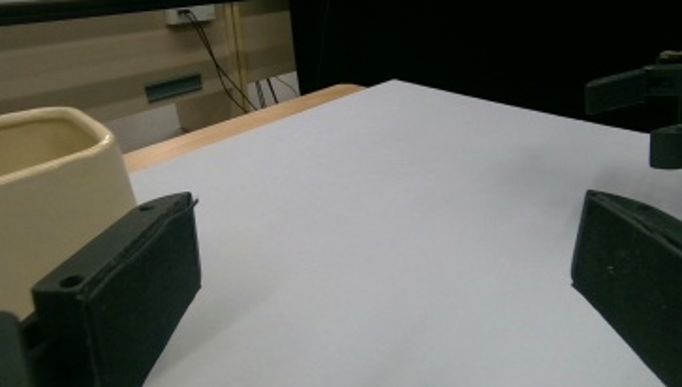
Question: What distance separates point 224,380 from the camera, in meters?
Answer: 0.193m

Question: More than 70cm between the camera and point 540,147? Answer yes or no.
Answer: no

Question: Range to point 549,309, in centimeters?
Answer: 22.8cm

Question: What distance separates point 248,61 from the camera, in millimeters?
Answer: 1644mm

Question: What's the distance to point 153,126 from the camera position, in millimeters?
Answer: 2147mm

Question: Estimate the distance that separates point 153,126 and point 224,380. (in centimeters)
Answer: 221.6cm

